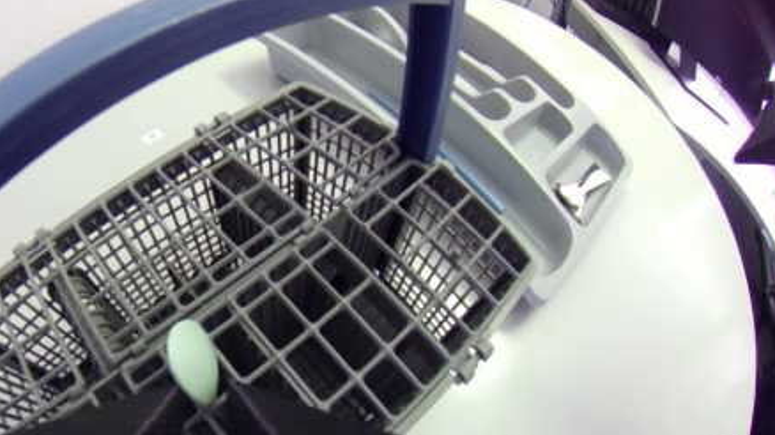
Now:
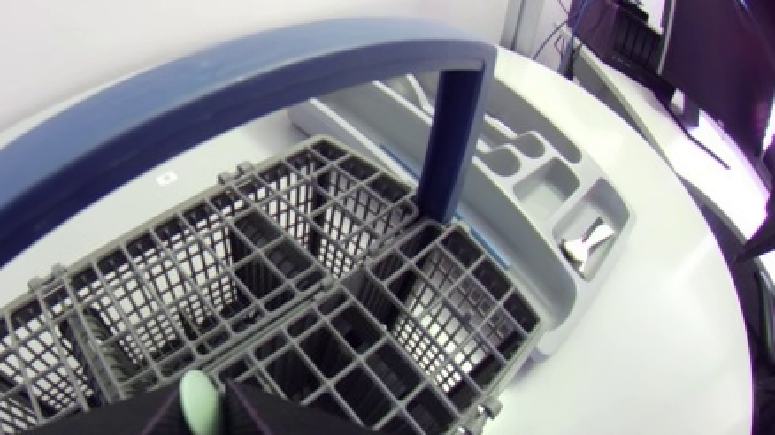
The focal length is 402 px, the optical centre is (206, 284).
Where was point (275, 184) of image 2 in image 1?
[254, 133]
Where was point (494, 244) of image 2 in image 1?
[485, 187]
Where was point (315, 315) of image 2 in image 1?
[297, 259]
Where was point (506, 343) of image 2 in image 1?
[498, 284]
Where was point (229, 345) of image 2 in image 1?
[211, 294]
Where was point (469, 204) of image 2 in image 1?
[458, 147]
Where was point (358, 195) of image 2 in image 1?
[339, 139]
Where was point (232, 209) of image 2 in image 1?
[212, 160]
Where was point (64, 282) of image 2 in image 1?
[48, 245]
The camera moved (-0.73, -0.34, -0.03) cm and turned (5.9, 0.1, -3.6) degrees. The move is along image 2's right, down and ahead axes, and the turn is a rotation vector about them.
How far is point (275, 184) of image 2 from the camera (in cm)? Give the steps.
In image 1: (254, 133)
Lens distortion: too large to triangulate
Estimated depth ≈ 18.3 cm
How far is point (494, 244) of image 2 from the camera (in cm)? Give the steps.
In image 1: (485, 187)
Lens distortion: too large to triangulate
Estimated depth ≈ 27.7 cm
